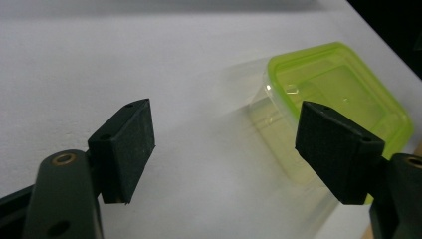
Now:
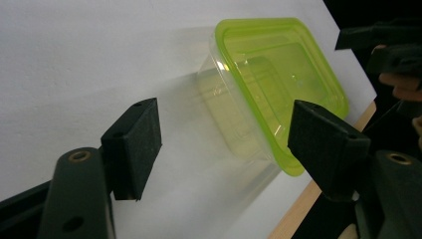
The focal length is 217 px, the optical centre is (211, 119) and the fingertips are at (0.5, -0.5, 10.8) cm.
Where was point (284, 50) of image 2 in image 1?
[331, 74]
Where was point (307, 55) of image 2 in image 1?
[355, 76]
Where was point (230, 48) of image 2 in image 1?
[281, 79]
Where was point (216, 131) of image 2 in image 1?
[272, 160]
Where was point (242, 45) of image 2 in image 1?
[291, 75]
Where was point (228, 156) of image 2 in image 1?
[287, 184]
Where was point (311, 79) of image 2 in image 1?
[364, 100]
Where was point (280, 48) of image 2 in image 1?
[327, 73]
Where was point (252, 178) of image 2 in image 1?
[314, 206]
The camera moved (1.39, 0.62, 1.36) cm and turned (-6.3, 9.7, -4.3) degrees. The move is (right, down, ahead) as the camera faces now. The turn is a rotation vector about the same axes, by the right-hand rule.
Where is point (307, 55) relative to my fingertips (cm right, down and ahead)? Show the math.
Match in image 1: (355, 76)
Lens distortion: small
Corrected for the turn = (355, 76) rotated by (6.3, -9.7, 4.3) degrees = (313, 65)
Disparity in y = 65 - 55 = 10 px
Pixels from centre = 65 - 119 = -54 px
Depth = (focal length × move down - pixels from centre × move ahead) / disparity = (217 × 0.62 - (-54) × 1.36) / 10 = (134.54 - (-73.44)) / 10 = 207.98 / 10 = 20.8 cm
Right of the camera = (x - centre x) × depth / focal length = (307 - 211) × 20.8 / 217 = 9.2 cm
Down from the camera = (y - centre y) × depth / focal length = (55 - 119) × 20.8 / 217 = -6.1 cm
Offset = (right, down, depth) - fingertips = (9.2, -6.1, 20.8) - (0.5, -0.5, 10.8) = (8.7, -5.6, 10.0) cm
Between the fingers? no
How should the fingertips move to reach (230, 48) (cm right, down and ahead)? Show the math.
Match in image 1: (281, 79)
Lens distortion: small
Corrected for the turn = (281, 79) rotated by (6.3, -9.7, 4.3) degrees = (247, 60)
Disparity in x = 247 - 230 = 17 px
Pixels from centre = 247 - 211 = 36 px
Depth = (focal length × move right - pixels from centre × move ahead) / disparity = (217 × 1.39 - 36 × 1.36) / 17 = (301.63 - 48.96) / 17 = 252.67 / 17 = 14.9 cm
Right of the camera = (x - centre x) × depth / focal length = (230 - 211) × 14.9 / 217 = 1.3 cm
Down from the camera = (y - centre y) × depth / focal length = (48 - 119) × 14.9 / 217 = -4.9 cm
Offset = (right, down, depth) - fingertips = (1.3, -4.9, 14.9) - (0.5, -0.5, 10.8) = (0.8, -4.4, 4.1) cm
Between the fingers? no
